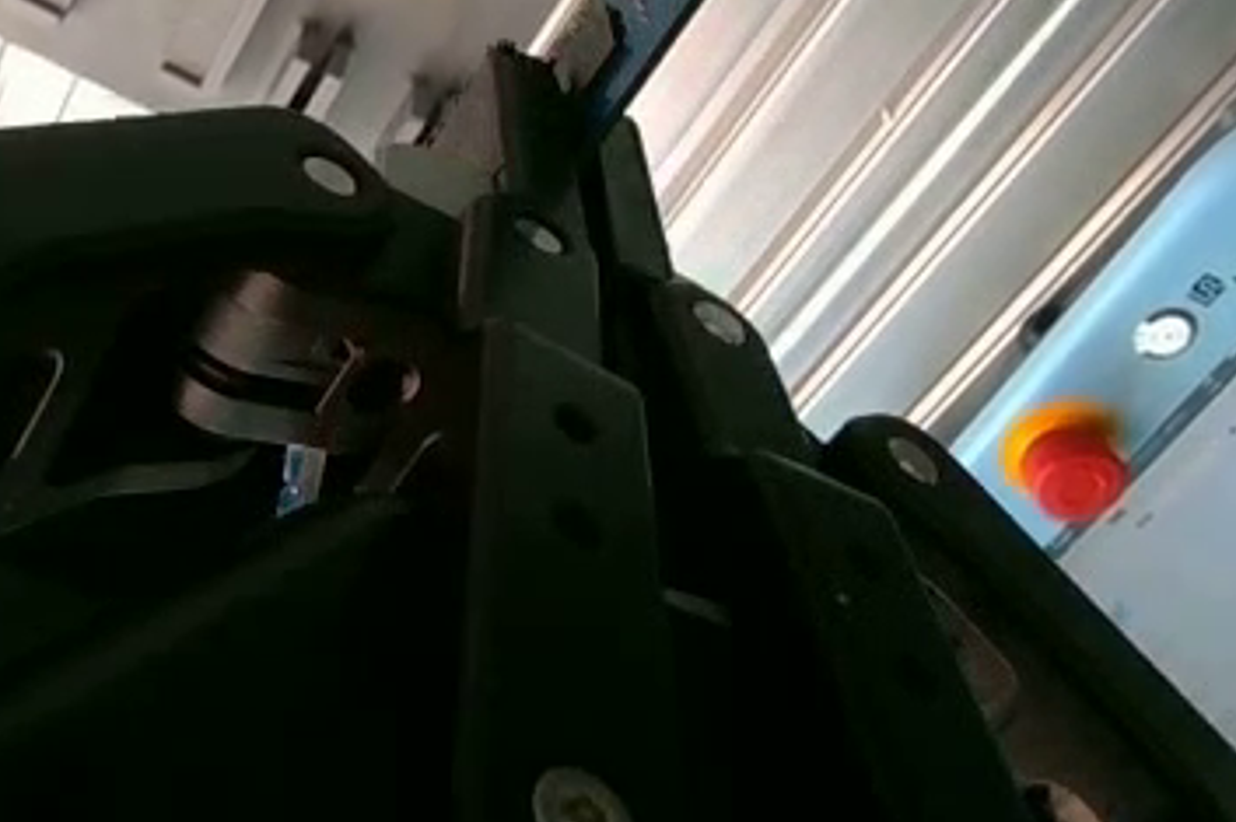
The camera sees the red stop button near [1069, 470] at a depth of 16 inches.
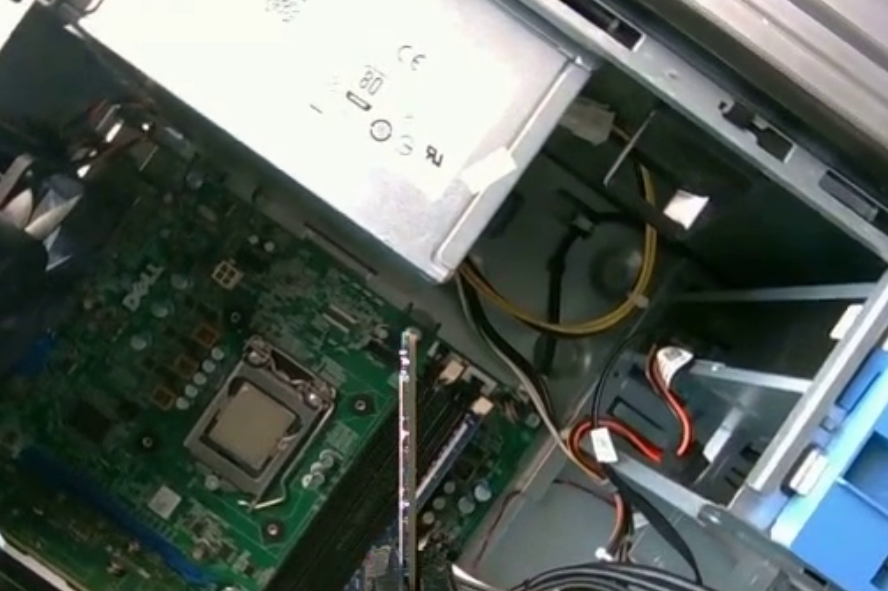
The camera sees the blue drive bracket near [858, 526] at a depth of 8 inches.
